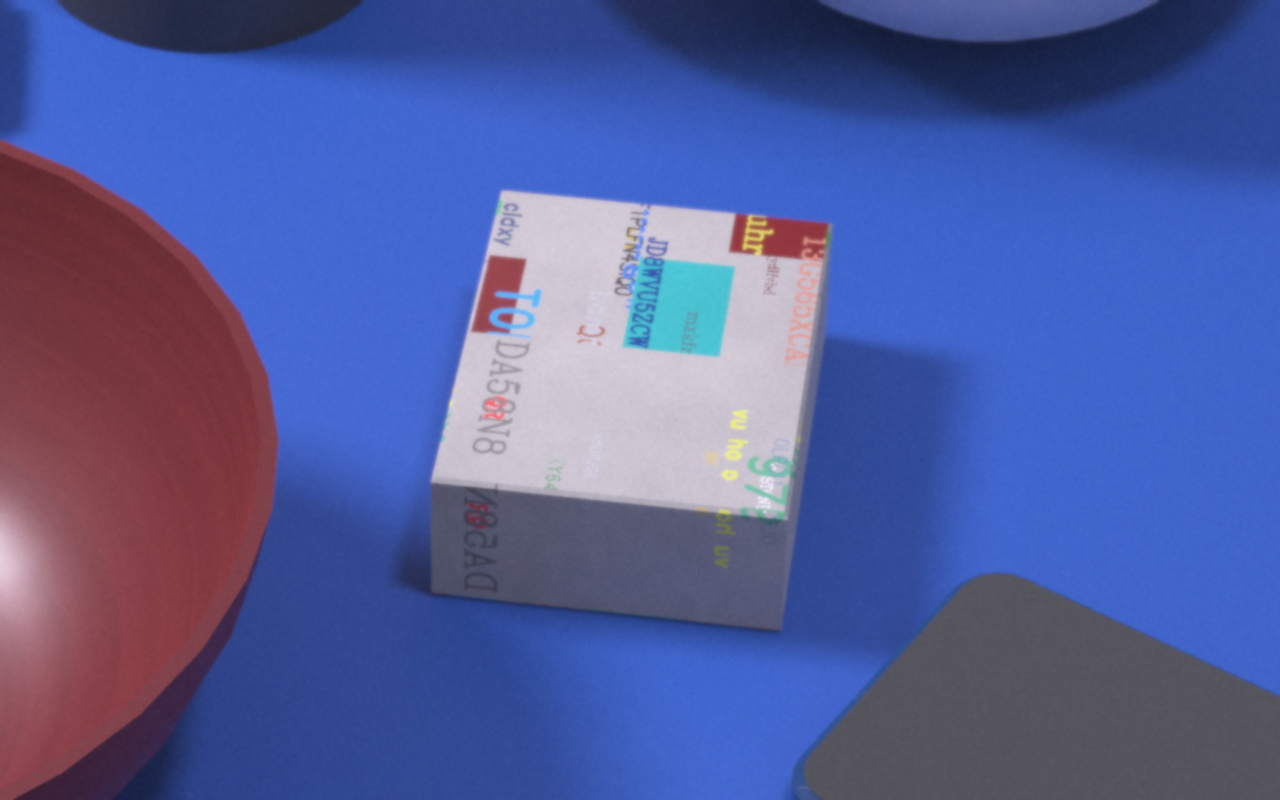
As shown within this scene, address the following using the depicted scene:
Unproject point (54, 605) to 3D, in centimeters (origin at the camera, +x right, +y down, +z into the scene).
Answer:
(-10.5, 3.7, 79.3)

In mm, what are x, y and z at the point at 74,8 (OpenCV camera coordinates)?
(-120, -83, 942)

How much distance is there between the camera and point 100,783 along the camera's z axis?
70.3 cm

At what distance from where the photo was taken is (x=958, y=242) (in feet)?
2.933

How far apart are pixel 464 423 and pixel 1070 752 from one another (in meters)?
0.125

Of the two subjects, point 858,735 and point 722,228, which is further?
point 722,228

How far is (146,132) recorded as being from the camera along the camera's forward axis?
3.001 ft

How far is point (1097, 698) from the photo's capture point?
2.579 ft

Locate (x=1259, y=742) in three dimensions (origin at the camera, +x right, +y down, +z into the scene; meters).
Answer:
(0.109, 0.060, 0.779)

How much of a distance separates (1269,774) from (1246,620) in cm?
4.8

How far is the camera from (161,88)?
3.038 ft

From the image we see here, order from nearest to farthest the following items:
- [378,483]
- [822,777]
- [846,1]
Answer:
1. [822,777]
2. [378,483]
3. [846,1]

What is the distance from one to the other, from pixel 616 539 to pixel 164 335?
8.9 cm

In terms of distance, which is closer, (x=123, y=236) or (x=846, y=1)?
(x=123, y=236)

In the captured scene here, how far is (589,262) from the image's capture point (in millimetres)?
841

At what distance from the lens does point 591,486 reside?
0.794 m

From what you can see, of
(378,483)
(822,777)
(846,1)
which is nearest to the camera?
(822,777)

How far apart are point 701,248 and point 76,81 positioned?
15.8 centimetres

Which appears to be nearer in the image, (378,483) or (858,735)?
(858,735)

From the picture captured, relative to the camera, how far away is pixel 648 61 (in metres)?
0.937

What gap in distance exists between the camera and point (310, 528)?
0.826 metres

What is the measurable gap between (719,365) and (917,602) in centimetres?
5.7

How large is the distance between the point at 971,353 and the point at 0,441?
0.191 meters
